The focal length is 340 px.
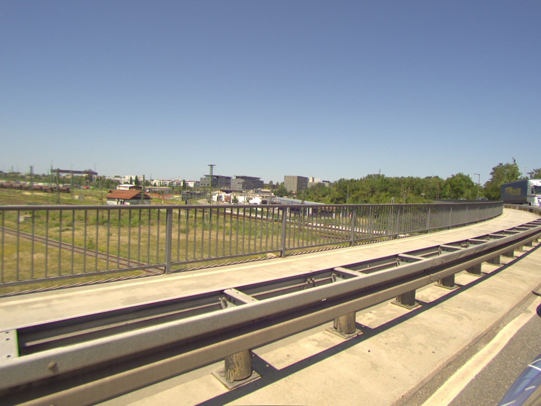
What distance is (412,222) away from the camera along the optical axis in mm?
10344

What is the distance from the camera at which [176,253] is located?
45.3 m

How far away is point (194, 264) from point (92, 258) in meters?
13.1

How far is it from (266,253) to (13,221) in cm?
6151

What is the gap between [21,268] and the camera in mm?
35058

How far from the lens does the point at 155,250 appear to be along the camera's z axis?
47353mm

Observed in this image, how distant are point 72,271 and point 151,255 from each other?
34.4ft

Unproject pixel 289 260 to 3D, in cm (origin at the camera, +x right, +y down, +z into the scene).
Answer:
(253, 749, 4540)

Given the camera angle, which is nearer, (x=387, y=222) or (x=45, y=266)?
(x=387, y=222)

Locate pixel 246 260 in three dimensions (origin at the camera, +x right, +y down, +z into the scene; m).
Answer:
(-3.14, 7.19, 43.96)

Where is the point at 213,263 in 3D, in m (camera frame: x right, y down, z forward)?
(-6.95, 7.08, 41.00)

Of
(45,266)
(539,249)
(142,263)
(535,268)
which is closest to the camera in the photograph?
(535,268)

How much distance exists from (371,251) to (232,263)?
35.0 meters

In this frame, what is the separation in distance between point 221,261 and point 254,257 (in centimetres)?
519

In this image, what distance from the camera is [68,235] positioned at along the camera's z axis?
189 ft

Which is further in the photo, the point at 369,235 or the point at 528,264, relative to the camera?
the point at 369,235

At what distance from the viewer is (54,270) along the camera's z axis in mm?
35163

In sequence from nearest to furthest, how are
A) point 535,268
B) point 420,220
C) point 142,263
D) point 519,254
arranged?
point 535,268
point 519,254
point 420,220
point 142,263

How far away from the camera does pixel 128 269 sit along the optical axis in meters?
37.6

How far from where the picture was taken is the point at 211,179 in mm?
76183

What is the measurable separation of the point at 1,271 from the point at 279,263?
2979cm

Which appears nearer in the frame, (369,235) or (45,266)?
(369,235)

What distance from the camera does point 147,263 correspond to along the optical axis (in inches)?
1635
